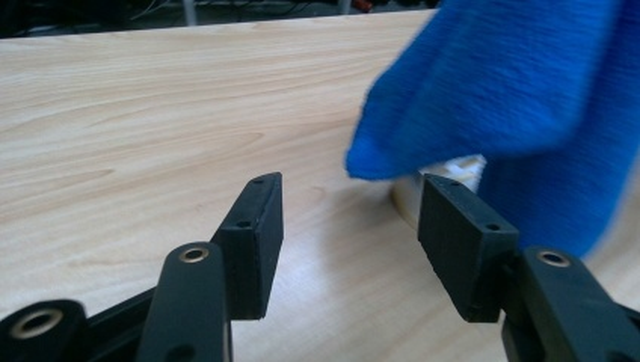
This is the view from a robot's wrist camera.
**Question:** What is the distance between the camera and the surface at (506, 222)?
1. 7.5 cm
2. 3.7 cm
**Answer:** 1

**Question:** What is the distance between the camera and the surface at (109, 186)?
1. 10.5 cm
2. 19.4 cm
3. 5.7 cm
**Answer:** 2

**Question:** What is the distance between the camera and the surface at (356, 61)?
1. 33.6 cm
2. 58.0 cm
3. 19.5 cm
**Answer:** 1

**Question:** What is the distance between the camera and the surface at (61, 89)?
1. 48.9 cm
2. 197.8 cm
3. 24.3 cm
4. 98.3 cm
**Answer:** 3

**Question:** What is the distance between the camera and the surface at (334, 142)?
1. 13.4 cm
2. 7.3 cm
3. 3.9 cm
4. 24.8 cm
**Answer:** 4

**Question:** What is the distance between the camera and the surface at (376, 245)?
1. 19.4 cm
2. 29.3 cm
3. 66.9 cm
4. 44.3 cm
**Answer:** 1

